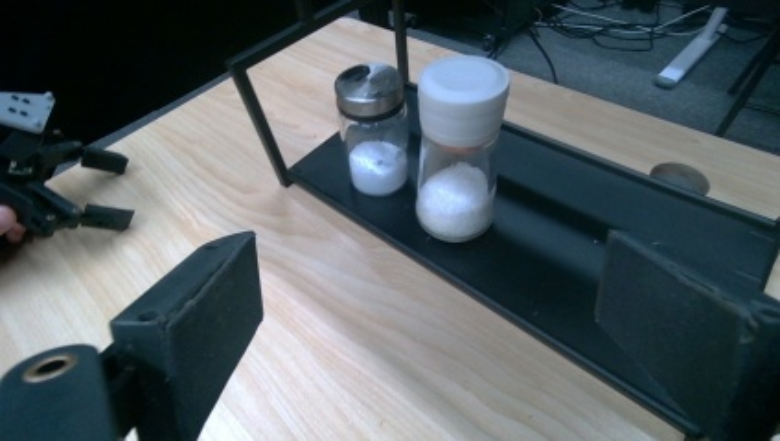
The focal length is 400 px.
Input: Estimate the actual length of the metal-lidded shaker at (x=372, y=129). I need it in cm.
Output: 11 centimeters
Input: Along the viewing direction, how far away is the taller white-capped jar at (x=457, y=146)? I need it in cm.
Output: 26 centimeters
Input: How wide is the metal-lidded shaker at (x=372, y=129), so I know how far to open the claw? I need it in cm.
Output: 6 centimeters
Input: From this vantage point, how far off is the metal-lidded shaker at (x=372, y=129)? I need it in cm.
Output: 31 centimeters
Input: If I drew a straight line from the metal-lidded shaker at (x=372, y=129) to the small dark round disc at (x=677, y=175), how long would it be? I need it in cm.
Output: 30 centimeters
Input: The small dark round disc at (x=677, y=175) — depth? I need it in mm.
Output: 378 millimeters
